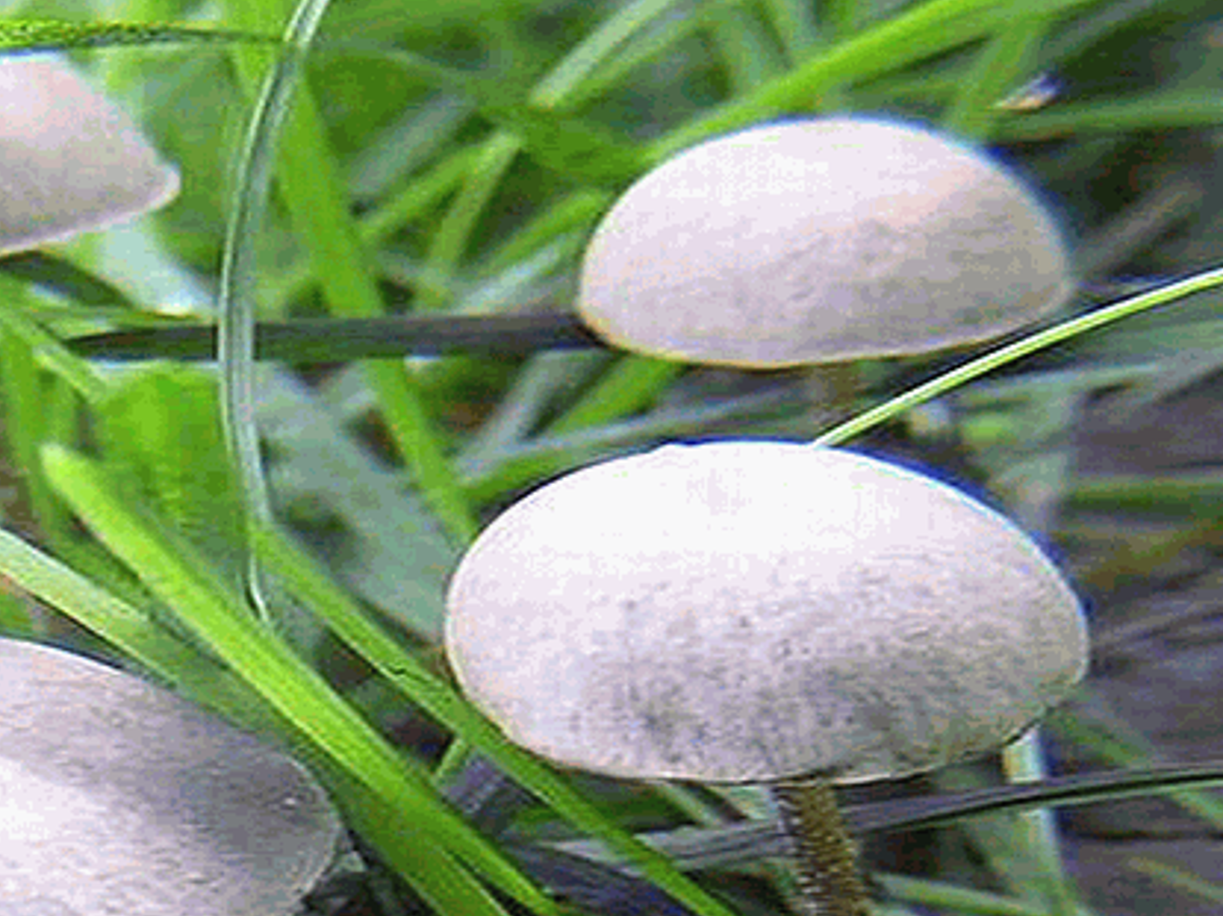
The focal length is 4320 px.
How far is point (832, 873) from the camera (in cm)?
18.0
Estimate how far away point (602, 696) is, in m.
0.163
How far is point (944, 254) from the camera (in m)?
0.205
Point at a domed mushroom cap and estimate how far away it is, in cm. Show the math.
Location: (761, 619)
Endpoints: (449, 608), (1080, 625)
Size in the image = sqrt((1080 - 449)^2 + (625 - 608)^2) = 631 px
Real size ≈ 2.4 cm
Distance from the camera = focal length * real size / size in the image = 4320 * 2.4 / 631 = 16.4 cm
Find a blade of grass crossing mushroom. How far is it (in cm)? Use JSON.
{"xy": [549, 781], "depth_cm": 17.8}
